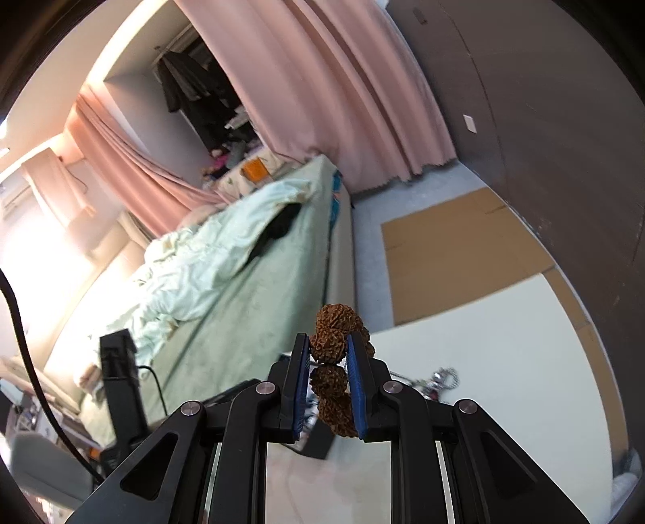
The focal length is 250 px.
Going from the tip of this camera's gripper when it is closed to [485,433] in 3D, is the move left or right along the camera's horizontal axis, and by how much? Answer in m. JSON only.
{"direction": "right", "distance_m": 0.046}

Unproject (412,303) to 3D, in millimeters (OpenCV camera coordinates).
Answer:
(318, 96, 879)

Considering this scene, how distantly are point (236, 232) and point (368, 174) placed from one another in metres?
1.031

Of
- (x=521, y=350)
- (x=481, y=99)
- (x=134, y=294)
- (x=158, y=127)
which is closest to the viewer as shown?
(x=521, y=350)

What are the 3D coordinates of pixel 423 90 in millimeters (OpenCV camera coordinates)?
(565, -1082, 1057)

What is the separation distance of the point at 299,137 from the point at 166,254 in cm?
105.8

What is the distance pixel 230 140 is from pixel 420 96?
6.395 ft

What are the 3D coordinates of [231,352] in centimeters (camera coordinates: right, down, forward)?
(-20.5, 16.2, 49.1)

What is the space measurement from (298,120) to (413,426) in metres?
1.524

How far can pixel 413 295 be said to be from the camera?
90.1 centimetres

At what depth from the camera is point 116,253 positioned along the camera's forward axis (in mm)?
1662

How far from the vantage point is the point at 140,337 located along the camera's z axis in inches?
29.28

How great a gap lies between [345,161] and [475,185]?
804 mm

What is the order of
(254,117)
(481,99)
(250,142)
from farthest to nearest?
(250,142) → (254,117) → (481,99)

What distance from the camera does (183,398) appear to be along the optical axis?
454 mm

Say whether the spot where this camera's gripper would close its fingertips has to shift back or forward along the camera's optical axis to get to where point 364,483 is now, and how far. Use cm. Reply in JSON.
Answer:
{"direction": "forward", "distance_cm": 7.3}

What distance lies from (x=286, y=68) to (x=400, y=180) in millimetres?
1068

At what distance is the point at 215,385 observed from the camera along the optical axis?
1.438 ft

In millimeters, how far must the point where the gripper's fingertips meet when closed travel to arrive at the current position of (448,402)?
194

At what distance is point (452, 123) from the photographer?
1113 millimetres

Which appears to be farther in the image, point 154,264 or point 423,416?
point 154,264

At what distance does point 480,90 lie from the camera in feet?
2.006

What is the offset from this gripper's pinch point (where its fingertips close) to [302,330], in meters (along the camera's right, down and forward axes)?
(-0.051, 0.075, 0.380)

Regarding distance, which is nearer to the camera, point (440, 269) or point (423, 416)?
point (423, 416)

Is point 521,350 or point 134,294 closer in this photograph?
point 521,350

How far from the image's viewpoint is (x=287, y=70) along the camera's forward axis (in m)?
1.035

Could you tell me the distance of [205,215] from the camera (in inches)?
58.90
